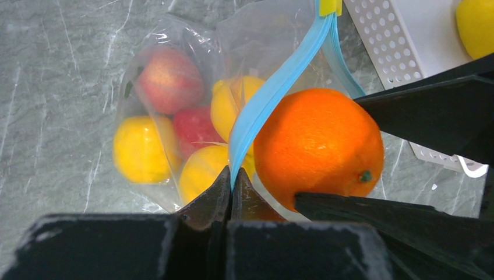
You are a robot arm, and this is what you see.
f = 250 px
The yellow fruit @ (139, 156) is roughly 7 centimetres across.
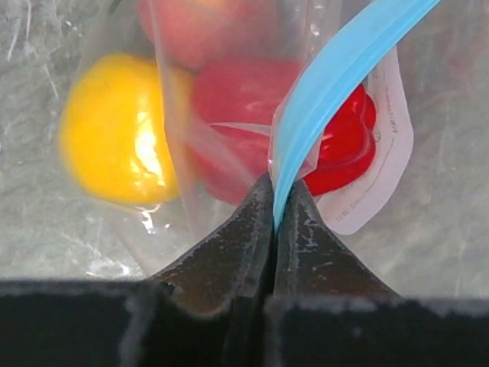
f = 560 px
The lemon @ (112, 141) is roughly 5 centimetres across.
